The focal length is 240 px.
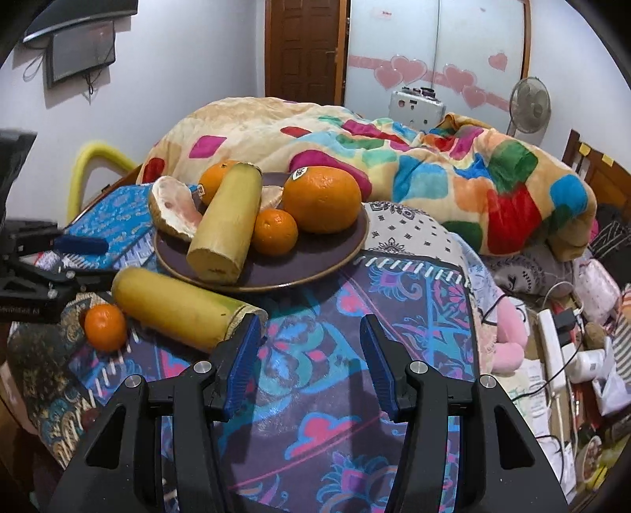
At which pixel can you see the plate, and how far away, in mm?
(316, 261), 175 mm

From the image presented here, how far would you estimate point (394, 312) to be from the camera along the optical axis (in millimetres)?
157

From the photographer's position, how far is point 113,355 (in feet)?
0.388

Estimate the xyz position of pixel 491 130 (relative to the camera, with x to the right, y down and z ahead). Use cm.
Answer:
(52.8, -38.1, 47.7)

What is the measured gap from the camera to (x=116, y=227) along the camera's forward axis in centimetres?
23.3

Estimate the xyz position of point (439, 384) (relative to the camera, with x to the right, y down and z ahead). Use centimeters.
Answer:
(4.2, 3.9, 6.3)

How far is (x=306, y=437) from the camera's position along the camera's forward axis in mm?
99

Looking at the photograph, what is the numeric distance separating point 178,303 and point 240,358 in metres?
0.064

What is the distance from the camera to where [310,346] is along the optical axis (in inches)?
5.50

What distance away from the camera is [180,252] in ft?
0.599

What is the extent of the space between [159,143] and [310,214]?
0.693m

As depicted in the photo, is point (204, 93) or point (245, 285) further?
point (204, 93)

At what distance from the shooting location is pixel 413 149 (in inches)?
19.32

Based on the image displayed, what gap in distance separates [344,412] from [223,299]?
8.8 centimetres

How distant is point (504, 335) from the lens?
302 mm

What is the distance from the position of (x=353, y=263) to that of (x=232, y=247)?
0.098 metres

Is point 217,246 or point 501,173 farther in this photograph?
point 501,173
